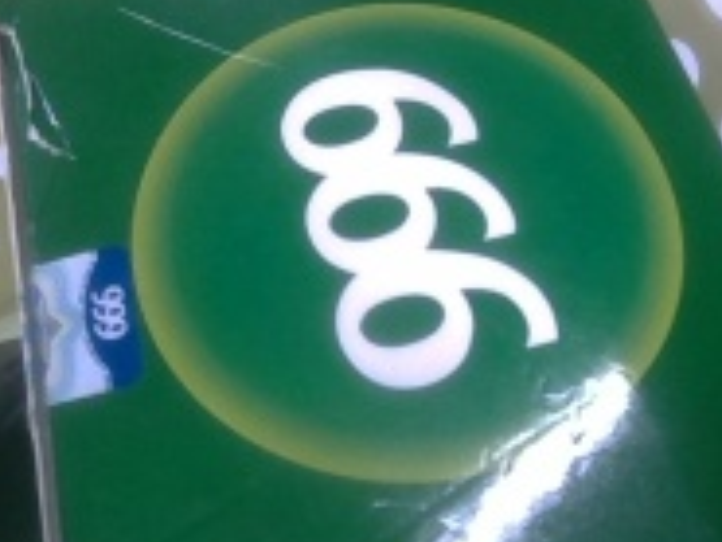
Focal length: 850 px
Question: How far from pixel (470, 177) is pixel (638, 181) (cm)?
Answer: Roughly 1.7 centimetres

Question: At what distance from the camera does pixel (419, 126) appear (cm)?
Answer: Roughly 9.0 centimetres

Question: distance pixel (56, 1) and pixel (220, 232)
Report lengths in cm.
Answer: Roughly 3.7 centimetres

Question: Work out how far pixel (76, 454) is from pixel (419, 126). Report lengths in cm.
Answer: Roughly 4.7 centimetres

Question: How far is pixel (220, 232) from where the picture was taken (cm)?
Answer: Roughly 8.5 centimetres

